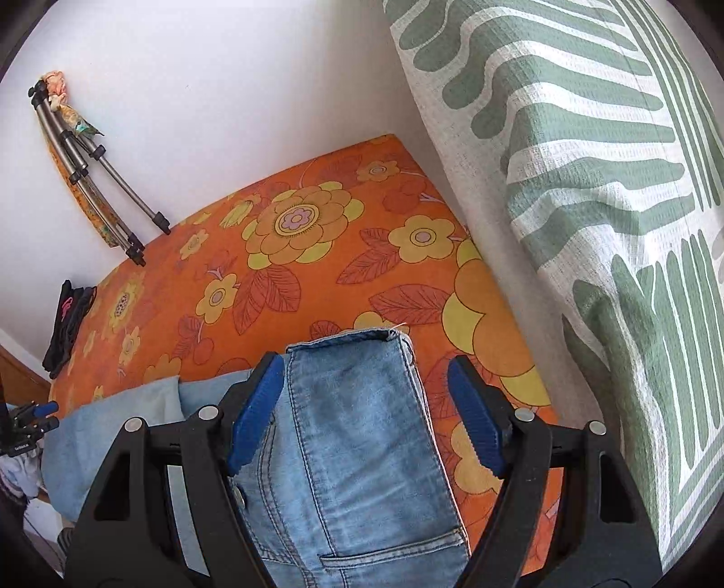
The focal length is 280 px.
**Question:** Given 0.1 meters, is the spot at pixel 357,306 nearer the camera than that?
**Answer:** no

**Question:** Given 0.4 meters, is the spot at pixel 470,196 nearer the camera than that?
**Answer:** yes

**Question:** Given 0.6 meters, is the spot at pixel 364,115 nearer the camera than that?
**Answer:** yes

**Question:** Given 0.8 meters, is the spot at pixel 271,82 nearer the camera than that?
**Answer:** yes

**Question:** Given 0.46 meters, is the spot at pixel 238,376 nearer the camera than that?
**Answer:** yes

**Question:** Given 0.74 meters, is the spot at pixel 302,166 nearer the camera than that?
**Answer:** yes

